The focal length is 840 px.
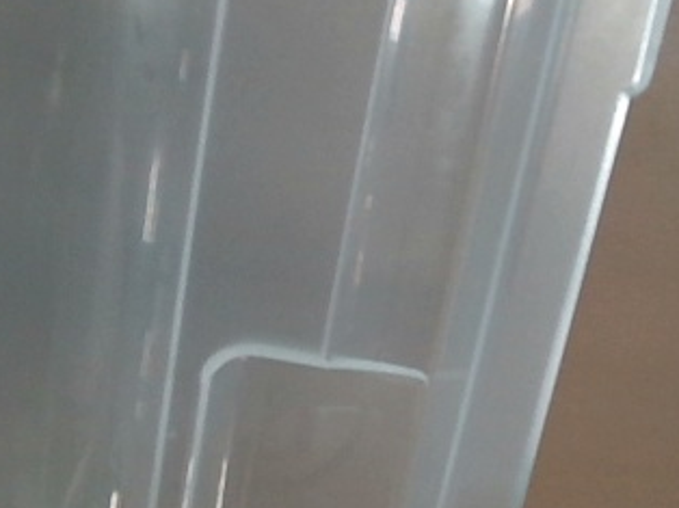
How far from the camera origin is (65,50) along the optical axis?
21.2 cm

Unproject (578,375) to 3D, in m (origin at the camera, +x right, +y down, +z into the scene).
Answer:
(0.094, 0.047, 0.320)

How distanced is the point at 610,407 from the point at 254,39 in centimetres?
20.5

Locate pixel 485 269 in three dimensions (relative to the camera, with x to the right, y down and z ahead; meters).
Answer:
(0.037, 0.004, 0.211)

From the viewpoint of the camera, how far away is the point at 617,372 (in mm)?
319

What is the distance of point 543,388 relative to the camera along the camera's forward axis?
0.136 metres

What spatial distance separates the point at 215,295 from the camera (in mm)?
225

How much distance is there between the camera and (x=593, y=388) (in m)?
0.321

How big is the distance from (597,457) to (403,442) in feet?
0.494

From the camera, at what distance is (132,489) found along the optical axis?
0.228 meters

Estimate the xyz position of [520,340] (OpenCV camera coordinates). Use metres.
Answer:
(0.029, 0.014, 0.134)

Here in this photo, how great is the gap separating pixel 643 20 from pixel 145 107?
137 millimetres

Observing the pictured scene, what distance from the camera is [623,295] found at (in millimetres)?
310

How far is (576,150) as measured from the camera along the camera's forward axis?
0.126 meters

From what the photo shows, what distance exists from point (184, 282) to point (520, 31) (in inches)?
4.23

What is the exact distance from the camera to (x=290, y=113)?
21.5cm

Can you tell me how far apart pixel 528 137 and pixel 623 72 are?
1.7cm
